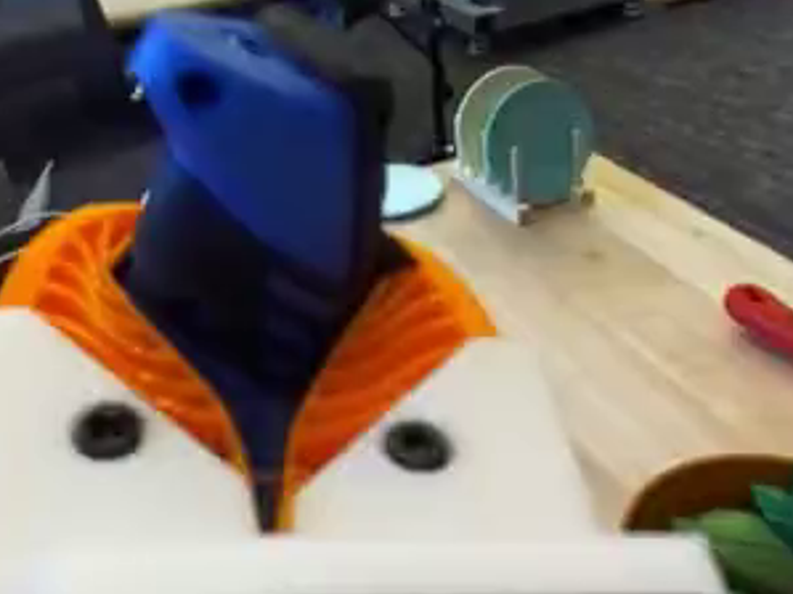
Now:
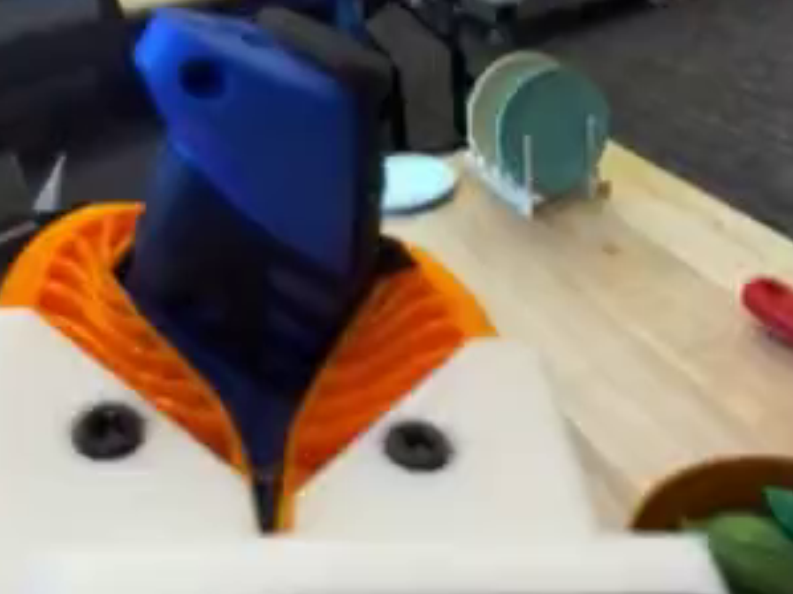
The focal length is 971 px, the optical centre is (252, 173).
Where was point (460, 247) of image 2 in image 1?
[448, 254]
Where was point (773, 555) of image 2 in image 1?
[759, 549]
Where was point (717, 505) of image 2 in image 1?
[706, 502]
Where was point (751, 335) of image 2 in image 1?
[733, 340]
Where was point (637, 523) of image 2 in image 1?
[631, 522]
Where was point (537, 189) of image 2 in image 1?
[523, 198]
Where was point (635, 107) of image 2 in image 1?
[610, 118]
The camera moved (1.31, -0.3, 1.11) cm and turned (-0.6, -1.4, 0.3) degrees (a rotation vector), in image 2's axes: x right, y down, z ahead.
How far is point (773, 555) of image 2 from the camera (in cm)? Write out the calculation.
Match in image 1: (759, 549)
Lens distortion: small
Without the rotation = (759, 549) rotated by (0.6, 1.4, -0.3) degrees = (789, 539)
Disparity in x = 789 - 773 = 16 px
Pixels from centre = 789 - 252 = 537 px
Depth = (focal length * move right - pixels from centre * move ahead) / disparity = (971 * 1.31 - 537 * 1.11) / 16 = (1272.01 - 596.07) / 16 = 675.94 / 16 = 42.2 cm
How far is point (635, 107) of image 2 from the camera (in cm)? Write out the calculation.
Match in image 1: (610, 118)
Lens distortion: small
Without the rotation = (610, 118) rotated by (0.6, 1.4, -0.3) degrees = (637, 105)
Disparity in x = 637 - 635 = 2 px, too small to triangulate
Estimated depth ≈ 331.8 cm
